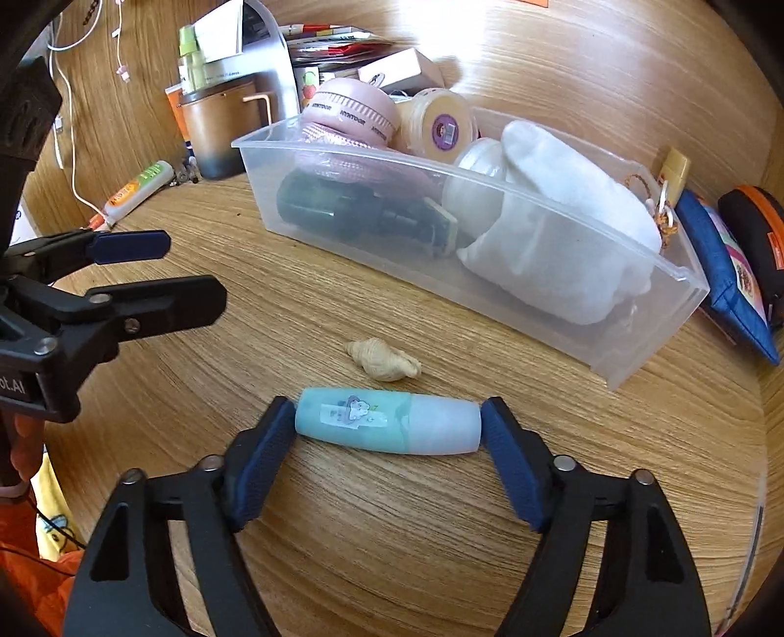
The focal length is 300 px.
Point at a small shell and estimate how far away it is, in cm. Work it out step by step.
Location: (382, 361)
Edges: (373, 378), (390, 346)
Size in the image = √((390 − 373)² + (378 − 346)²) = 36 px
True size ≈ 1.5 cm
Distance = focal length × true size / size in the image = 300 × 1.5 / 36 = 12.5 cm
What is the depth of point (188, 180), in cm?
29.4
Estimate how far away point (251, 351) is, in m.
0.141
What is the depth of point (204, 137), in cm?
23.4
